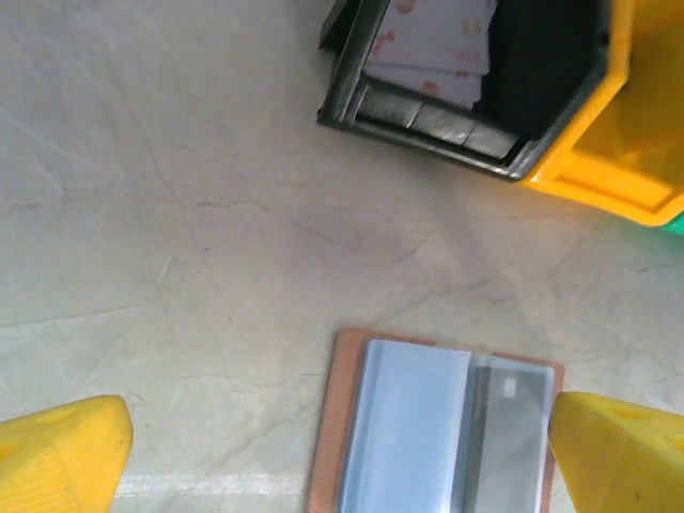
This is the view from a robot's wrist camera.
the card at (511, 438) alignment move from the gripper's centerline (centimetres; count left and up as positive): [-10.2, -13.0]
distance, fingertips to the black bin at (428, 118) (centimetres): 15.7
jaw alignment to the holder at (412, 428) (centimetres; count left and up as positive): [-3.9, -10.4]
jaw tips to the card at (511, 438) forward along the tool axis (centimetres): 10.5
the holder at (412, 428) range from camera (centimetres): 21.9
